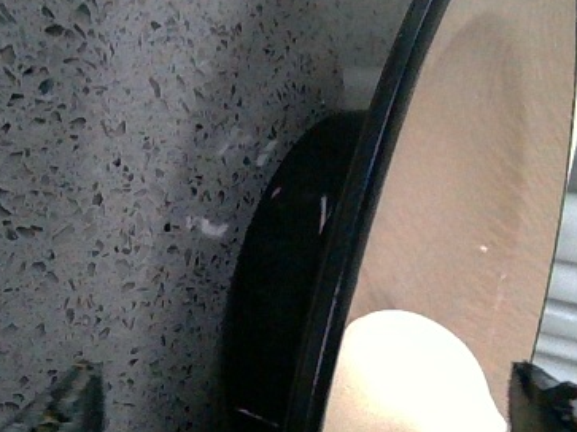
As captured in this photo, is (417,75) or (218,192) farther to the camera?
(218,192)

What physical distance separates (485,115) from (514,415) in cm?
12.4

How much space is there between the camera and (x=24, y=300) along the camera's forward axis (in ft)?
0.32

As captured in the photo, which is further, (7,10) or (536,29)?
(536,29)

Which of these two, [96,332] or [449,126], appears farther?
[449,126]

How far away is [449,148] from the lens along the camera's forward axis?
20.5 centimetres

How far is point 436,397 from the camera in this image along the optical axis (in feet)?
0.42

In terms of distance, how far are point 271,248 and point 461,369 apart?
5.0cm

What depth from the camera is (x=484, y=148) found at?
22.1cm

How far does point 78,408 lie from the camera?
0.280 feet

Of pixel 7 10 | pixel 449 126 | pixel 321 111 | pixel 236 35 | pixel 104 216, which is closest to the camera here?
pixel 7 10

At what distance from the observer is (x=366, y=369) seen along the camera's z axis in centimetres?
13.0

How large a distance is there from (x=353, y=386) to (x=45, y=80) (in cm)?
8.2

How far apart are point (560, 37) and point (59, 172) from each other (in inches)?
6.61

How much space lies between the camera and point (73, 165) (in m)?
0.10

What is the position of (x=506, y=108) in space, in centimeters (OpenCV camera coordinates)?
(7.1, -3.5, 21.4)

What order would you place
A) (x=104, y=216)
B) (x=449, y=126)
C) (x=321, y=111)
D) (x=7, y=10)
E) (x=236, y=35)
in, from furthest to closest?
(x=449, y=126) → (x=321, y=111) → (x=236, y=35) → (x=104, y=216) → (x=7, y=10)

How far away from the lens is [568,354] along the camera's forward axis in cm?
59.6

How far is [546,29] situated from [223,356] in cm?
13.7

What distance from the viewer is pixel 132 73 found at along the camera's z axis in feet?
0.37

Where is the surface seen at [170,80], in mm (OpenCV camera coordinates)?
(-23, -26, 121)

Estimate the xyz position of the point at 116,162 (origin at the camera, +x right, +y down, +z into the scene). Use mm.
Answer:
(-31, -9, 111)

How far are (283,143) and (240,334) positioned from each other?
49 millimetres
